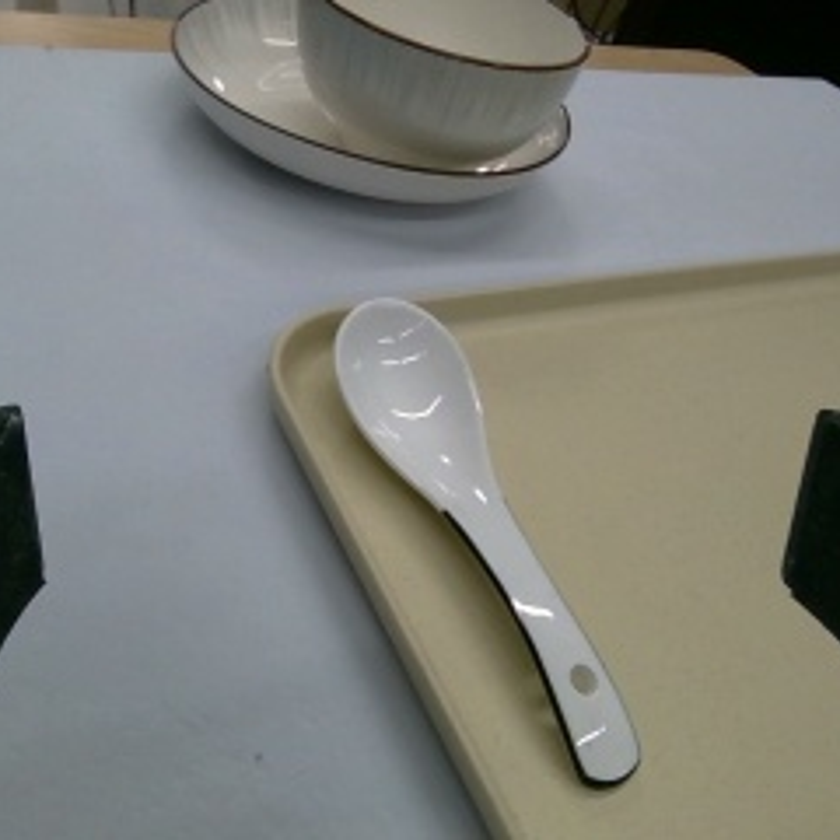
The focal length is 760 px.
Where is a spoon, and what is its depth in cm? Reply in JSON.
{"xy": [407, 383], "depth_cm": 21.5}
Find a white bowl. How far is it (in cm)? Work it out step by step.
Position in the image: (439, 75)
Opposite edges: (309, 82), (572, 82)
Size in the image = 572 − 309 = 263 px
Real size ≈ 9.7 cm
Depth = focal length × real size ÷ size in the image = 760 × 9.7 ÷ 263 = 28.0 cm
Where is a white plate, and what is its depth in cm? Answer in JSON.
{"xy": [236, 54], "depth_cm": 35.6}
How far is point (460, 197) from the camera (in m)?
0.301
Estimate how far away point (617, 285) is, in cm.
28.8
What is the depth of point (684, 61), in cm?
63.6
